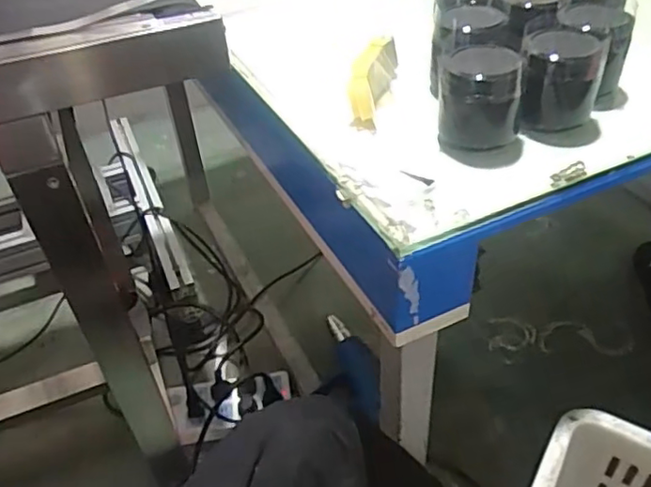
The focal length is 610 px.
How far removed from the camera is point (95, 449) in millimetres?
989

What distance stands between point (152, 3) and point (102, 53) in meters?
0.06

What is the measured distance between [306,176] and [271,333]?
0.44 meters

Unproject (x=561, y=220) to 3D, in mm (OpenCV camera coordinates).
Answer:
(492, -49, 1268)

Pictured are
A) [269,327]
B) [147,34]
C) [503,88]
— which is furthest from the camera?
[269,327]

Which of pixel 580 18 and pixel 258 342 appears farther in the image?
pixel 258 342

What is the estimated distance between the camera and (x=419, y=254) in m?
0.44

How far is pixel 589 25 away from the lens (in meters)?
0.53

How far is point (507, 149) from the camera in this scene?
0.50 metres

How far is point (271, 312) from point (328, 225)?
1.306 ft

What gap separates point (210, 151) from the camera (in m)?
1.63

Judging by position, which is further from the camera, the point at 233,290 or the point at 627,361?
the point at 233,290

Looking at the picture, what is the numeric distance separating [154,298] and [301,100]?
503 millimetres

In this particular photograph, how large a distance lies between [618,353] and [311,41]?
29.28 inches

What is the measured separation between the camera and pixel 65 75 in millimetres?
496

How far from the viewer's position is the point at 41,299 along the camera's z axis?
1179 mm

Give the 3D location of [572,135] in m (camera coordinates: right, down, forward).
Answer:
(0.212, -0.093, 0.521)

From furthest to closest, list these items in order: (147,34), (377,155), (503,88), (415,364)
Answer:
1. (377,155)
2. (415,364)
3. (147,34)
4. (503,88)

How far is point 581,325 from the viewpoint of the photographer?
3.595 feet

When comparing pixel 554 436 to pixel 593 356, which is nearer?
pixel 554 436

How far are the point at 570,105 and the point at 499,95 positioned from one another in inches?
3.26

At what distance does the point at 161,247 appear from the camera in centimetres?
110.5

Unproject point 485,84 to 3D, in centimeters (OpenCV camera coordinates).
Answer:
(12.3, -12.2, 46.6)
